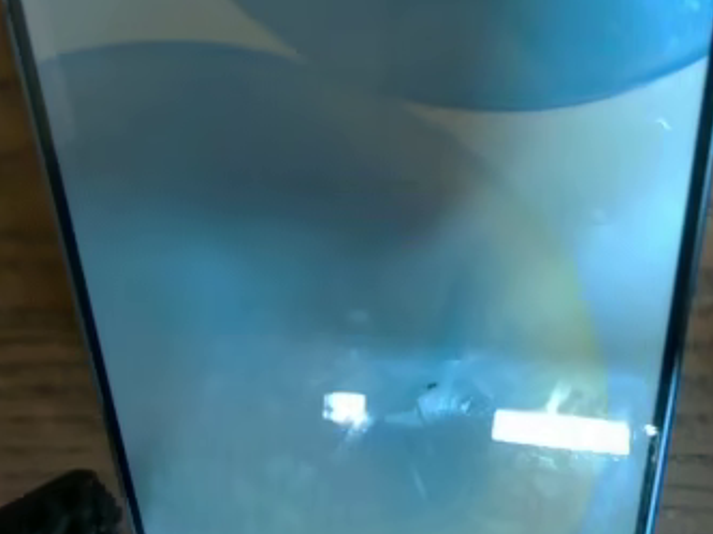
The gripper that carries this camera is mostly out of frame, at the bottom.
Give the two-axis move, ignoring depth, that centers the gripper on the phone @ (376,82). (in centimetres)

Left by 0.5 cm and up by 5.8 cm

Give the depth of the phone relative to the camera. (in centimetres)

7.0 cm

